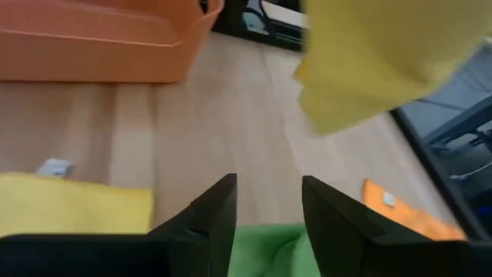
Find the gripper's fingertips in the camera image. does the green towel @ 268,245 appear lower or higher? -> lower
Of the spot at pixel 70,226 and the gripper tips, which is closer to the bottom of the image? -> the spot at pixel 70,226
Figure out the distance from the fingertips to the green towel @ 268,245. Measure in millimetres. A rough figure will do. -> 126 mm
